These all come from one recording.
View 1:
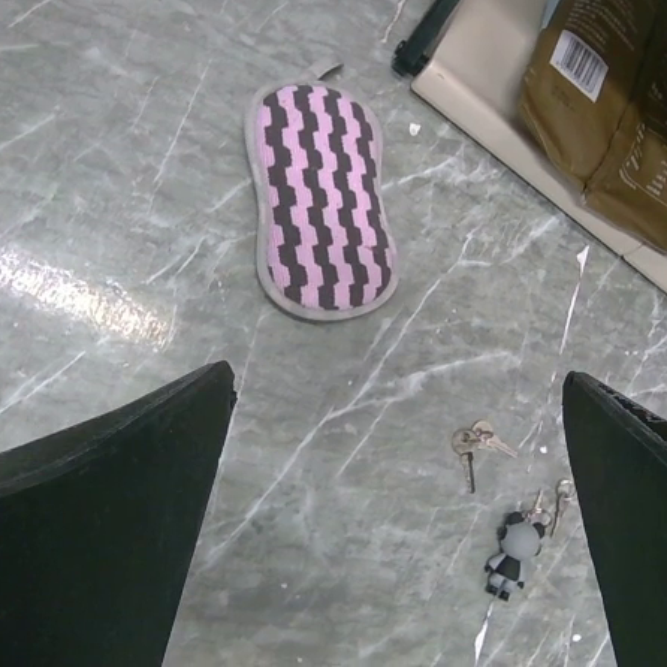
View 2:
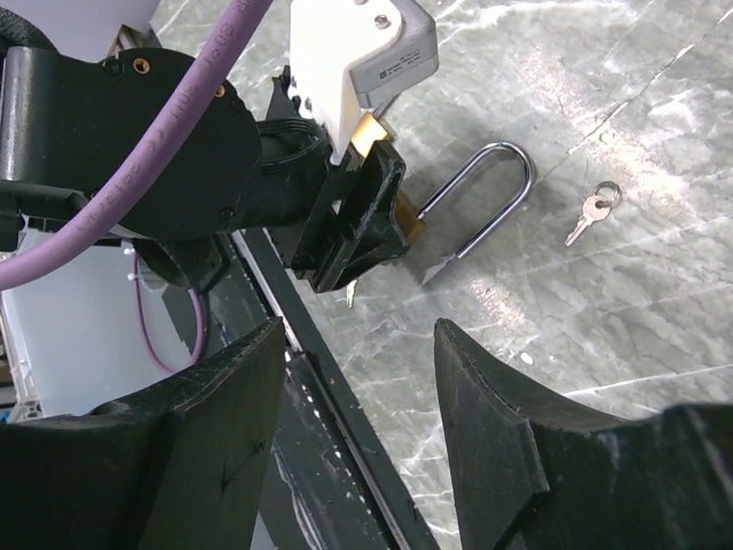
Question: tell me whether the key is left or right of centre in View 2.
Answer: right

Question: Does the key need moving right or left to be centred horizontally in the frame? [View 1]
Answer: left

